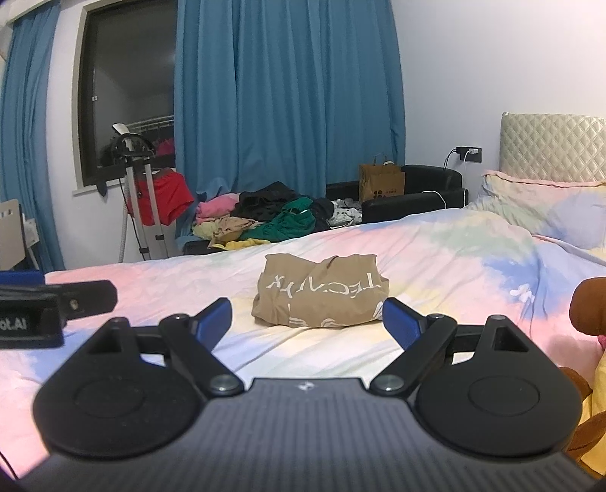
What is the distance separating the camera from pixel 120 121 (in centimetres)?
157.9

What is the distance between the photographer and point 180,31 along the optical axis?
133.3cm

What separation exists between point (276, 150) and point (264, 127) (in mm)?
174

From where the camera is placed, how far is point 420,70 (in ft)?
5.65

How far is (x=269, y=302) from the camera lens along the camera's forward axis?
1.582 ft

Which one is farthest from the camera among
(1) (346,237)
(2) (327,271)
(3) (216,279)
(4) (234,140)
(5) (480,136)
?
(4) (234,140)

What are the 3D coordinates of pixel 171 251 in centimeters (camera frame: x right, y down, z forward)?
(-83.6, 9.2, 157.1)

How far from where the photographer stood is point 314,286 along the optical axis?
51.0cm

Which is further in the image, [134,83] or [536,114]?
[134,83]

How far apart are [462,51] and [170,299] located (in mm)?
1953

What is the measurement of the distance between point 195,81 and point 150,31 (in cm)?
70.5

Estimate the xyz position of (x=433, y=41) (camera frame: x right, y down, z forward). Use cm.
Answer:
(88.0, -136.7, 148.2)

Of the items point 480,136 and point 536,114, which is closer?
point 536,114

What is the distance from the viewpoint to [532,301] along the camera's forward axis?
42.7 cm

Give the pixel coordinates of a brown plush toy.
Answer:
[589, 307]

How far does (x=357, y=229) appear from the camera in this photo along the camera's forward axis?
0.89m

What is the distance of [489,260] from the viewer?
61.8 centimetres

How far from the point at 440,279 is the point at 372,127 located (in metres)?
1.74
